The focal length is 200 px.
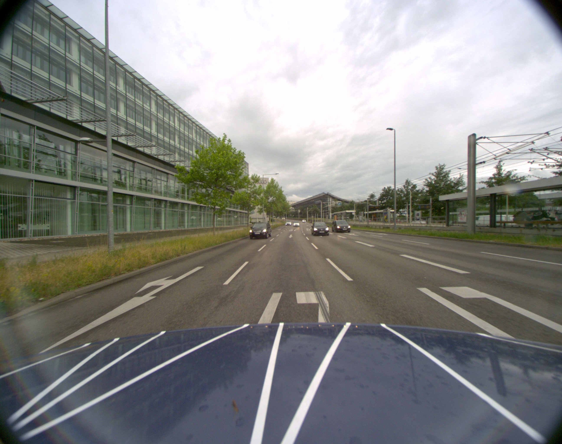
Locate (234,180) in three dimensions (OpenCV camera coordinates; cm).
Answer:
(-415, -387, 1739)

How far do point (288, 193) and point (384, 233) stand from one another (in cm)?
5410

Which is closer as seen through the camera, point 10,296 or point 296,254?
point 10,296

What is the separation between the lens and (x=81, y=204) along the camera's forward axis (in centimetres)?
1747

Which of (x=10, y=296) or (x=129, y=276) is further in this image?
(x=129, y=276)

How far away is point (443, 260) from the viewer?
762cm

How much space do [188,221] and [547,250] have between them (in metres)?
34.9

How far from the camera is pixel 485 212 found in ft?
44.9

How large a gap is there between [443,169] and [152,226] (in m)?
58.1

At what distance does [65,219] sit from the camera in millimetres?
15911

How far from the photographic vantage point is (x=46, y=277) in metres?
5.01

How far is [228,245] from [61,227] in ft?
45.6

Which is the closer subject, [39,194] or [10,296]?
[10,296]

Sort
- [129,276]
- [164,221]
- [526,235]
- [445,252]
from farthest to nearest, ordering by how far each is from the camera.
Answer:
[164,221] > [526,235] > [445,252] > [129,276]

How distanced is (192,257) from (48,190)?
1565 centimetres

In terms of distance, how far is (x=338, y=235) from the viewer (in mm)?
21153

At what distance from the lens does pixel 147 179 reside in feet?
77.6

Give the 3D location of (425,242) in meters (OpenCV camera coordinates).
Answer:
(9.65, 1.22, 13.27)

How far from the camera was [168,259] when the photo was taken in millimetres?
8435

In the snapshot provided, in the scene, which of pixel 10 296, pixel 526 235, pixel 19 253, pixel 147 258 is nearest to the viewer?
pixel 10 296

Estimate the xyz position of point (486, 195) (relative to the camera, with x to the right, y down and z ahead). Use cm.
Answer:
(1398, -194, 1353)

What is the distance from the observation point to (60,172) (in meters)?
21.7

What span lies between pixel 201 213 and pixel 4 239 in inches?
966
